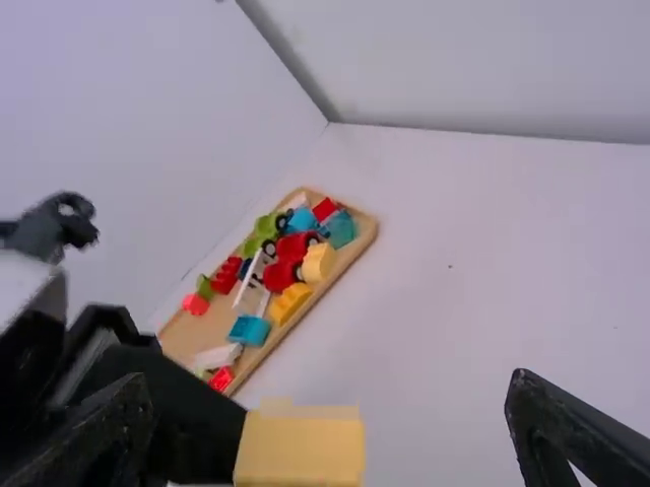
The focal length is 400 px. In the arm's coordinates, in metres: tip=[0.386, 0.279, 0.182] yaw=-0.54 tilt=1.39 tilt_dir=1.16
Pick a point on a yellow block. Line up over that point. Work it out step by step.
Yellow block: pixel (300, 446)
Where the gripper would land: (368, 423)
Offset right in the picture ~ -0.016 m
Offset up in the picture ~ -0.004 m
Picture right, in the arm's axes = (cos(yaw), sin(yaw)) = (cos(-0.54), sin(-0.54)) = (0.858, -0.514)
Picture up, in the arm's axes = (-sin(yaw), cos(yaw)) = (0.514, 0.858)
Move = offset right * picture right + offset up * picture up = -0.016 * (0.858, -0.514) + (-0.004) * (0.514, 0.858) = (-0.016, 0.005) m
New position = tip + move = (0.386, 0.279) + (-0.016, 0.005) = (0.370, 0.284) m
Distance to move = sqrt((-0.016)**2 + 0.005**2) = 0.017 m
Lined up already (within 0.02 m)? 0.017 < 0.02, so yes
